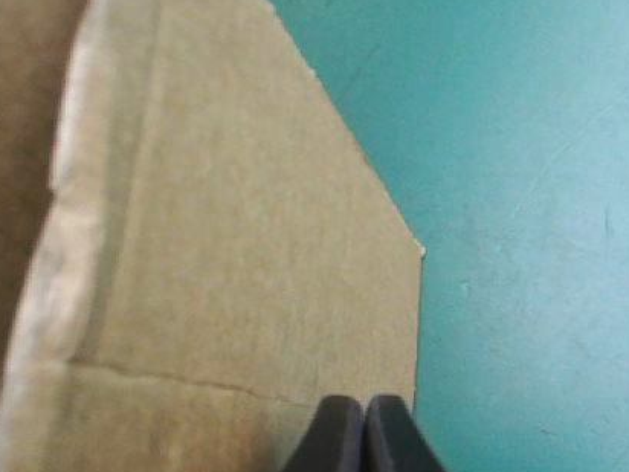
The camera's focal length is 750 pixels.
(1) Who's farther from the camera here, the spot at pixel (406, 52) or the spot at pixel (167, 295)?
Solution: The spot at pixel (406, 52), it's more distant.
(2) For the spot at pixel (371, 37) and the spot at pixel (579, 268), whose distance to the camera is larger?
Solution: The spot at pixel (371, 37) is more distant.
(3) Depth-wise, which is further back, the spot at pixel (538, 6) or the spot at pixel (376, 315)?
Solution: The spot at pixel (538, 6) is the more distant one.
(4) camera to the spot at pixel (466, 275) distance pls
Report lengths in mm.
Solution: Roughly 234mm.
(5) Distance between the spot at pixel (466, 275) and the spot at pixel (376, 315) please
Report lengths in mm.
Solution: approx 62mm
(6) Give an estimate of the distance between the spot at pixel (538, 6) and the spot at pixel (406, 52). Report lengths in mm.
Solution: I get 45mm.
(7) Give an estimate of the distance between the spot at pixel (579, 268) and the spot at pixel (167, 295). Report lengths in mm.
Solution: That's roughly 166mm.
